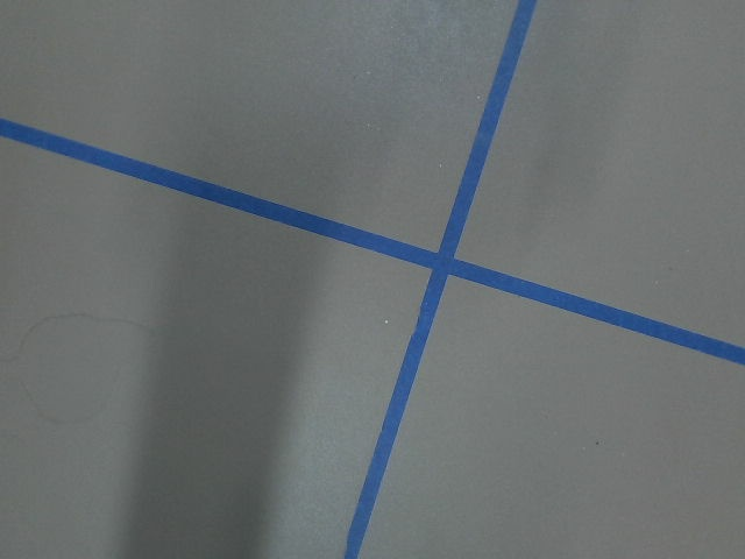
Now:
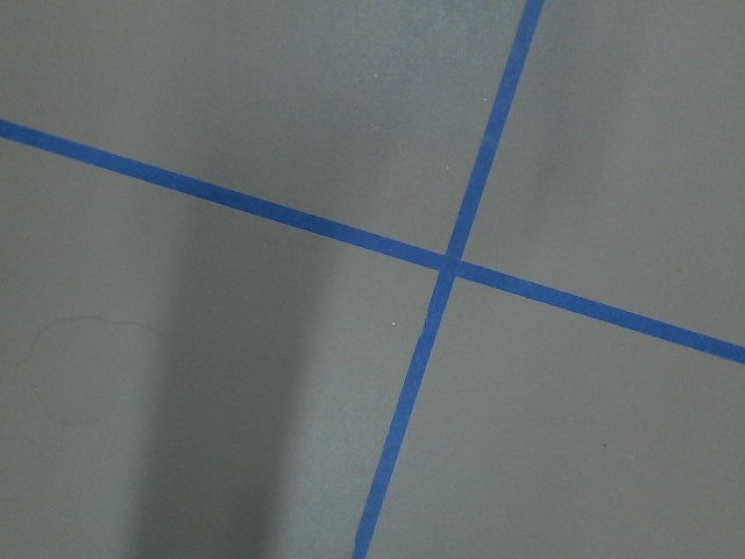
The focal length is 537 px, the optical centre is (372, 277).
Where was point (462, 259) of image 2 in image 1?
[455, 257]
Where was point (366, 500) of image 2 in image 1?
[358, 498]
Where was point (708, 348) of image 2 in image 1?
[701, 347]
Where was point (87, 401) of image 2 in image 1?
[79, 399]
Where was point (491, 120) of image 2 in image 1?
[485, 118]
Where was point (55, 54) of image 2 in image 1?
[47, 50]
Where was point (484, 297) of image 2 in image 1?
[477, 295]
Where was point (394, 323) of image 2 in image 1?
[386, 321]
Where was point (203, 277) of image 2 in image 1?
[195, 275]
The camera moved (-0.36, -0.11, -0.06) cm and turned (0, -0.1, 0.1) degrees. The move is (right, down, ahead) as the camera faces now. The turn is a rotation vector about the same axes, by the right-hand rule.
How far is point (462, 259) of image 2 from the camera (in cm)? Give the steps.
In image 1: (455, 257)
Lens distortion: small
Without the rotation = (455, 257) rotated by (0, 0.1, -0.1) degrees = (456, 257)
Parallax in x = 456 - 462 = -6 px, too small to triangulate
Depth by eye ≈ 33.2 cm
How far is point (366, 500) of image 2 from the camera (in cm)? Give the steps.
In image 1: (358, 498)
Lens distortion: small
Without the rotation = (358, 498) rotated by (0, 0.1, -0.1) degrees = (359, 498)
Parallax in x = 359 - 366 = -7 px, too small to triangulate
Depth by eye ≈ 34.1 cm
